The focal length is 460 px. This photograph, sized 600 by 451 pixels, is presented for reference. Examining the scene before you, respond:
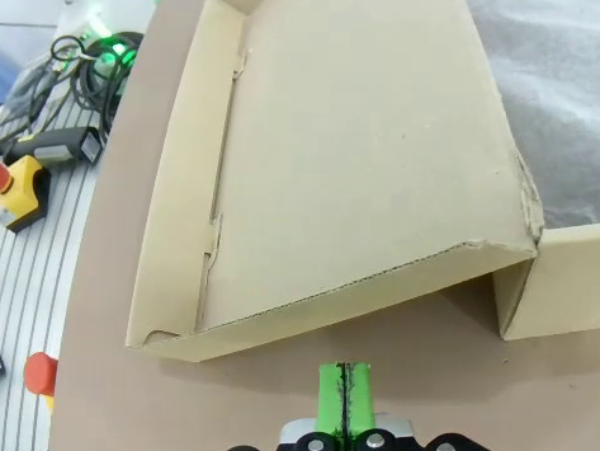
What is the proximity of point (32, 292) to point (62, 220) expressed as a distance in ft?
0.318

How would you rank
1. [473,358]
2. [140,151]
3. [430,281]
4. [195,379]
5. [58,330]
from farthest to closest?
[58,330], [140,151], [195,379], [473,358], [430,281]

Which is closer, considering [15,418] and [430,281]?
[430,281]

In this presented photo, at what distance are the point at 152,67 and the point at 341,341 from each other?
1.116 feet

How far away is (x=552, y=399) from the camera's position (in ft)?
0.572

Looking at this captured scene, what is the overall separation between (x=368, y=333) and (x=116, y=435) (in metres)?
0.169

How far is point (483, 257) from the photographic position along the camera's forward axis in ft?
0.393

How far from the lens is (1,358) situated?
467mm

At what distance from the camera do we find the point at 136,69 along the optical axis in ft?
1.460

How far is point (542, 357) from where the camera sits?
18.5 cm

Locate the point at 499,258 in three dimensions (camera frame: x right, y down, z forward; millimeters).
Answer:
(55, 9, 120)

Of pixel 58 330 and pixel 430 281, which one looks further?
pixel 58 330

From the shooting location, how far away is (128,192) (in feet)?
1.151

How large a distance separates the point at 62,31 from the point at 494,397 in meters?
0.813

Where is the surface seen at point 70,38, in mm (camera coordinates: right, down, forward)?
(-391, -324, 685)

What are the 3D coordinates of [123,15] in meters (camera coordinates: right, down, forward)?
(-0.290, -0.350, 0.679)

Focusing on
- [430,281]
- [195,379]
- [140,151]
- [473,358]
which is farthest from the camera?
[140,151]

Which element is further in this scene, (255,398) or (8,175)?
(8,175)

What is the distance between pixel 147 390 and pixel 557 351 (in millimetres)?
227

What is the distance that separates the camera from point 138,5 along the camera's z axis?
681 millimetres

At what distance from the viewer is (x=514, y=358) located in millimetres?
190

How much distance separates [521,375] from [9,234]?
63.1 centimetres

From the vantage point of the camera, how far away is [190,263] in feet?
0.817
